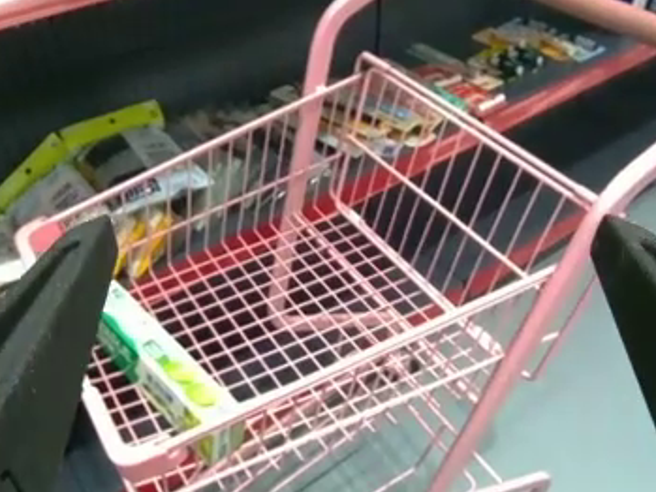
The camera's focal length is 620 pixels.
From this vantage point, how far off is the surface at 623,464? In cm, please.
120.1 centimetres
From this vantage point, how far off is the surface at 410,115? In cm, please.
109.0 centimetres
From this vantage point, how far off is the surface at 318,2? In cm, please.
110.8 centimetres
